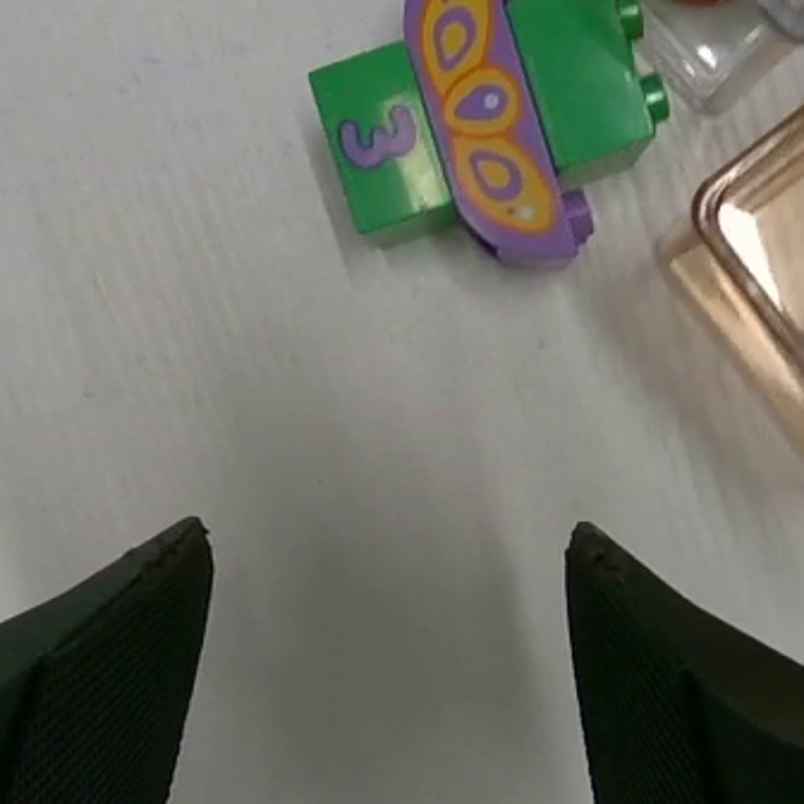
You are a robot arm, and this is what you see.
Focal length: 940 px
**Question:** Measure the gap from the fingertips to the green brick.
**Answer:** 3.7 inches

